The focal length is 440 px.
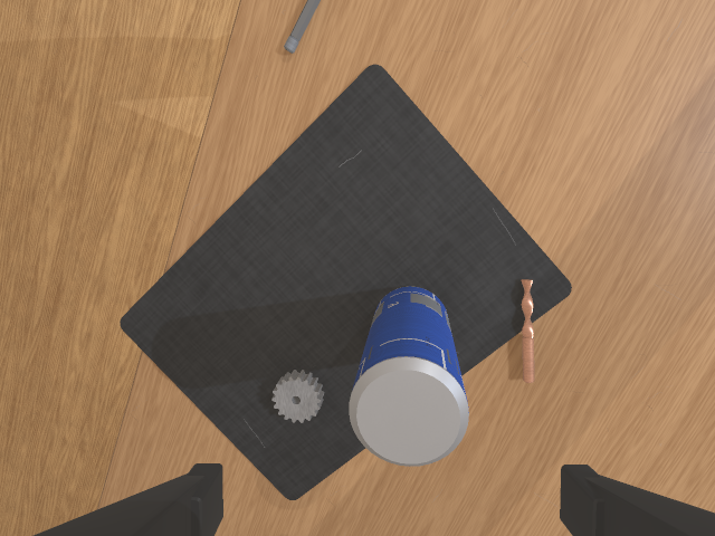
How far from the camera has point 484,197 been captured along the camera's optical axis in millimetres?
299

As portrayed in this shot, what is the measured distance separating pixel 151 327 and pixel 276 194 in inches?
5.87

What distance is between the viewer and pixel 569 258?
0.302 metres

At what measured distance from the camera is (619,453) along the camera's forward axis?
32.6cm

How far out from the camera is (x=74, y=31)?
4.014 feet

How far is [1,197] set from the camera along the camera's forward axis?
1.354 m

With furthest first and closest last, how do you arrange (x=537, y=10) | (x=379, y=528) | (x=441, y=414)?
(x=379, y=528)
(x=537, y=10)
(x=441, y=414)

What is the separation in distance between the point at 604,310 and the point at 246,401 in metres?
0.275

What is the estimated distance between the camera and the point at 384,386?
19.1 cm

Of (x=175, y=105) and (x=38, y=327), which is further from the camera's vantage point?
(x=38, y=327)

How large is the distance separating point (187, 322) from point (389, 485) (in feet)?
0.678

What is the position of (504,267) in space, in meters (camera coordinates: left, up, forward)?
(-0.102, 0.000, 0.306)

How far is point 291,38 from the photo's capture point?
28.9cm

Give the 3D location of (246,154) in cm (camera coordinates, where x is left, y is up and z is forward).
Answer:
(7.9, 8.1, 31.6)

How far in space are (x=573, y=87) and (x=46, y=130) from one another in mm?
1483

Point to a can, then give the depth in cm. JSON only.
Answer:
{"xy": [409, 382], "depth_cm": 18.9}

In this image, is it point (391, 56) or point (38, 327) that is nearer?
point (391, 56)

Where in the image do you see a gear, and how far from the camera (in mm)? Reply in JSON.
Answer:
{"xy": [297, 395], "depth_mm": 332}

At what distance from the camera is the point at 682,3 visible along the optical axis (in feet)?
0.866
